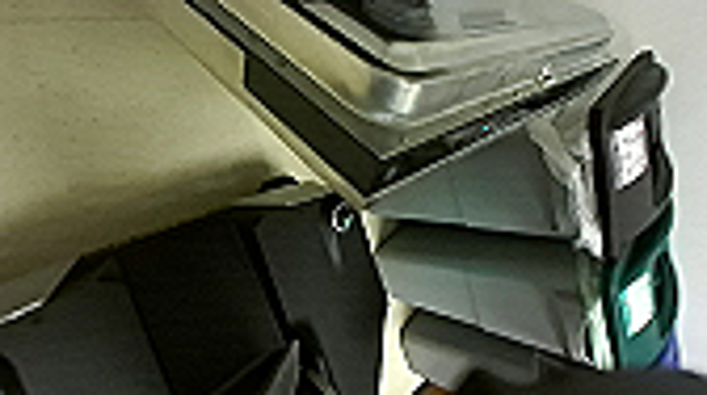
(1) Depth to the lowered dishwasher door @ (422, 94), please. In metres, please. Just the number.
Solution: 0.266
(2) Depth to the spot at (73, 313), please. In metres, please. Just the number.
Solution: 0.455
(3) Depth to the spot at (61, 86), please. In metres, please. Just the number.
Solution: 0.678
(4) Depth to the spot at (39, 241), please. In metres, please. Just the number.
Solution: 0.653
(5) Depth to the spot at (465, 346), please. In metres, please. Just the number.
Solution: 1.151
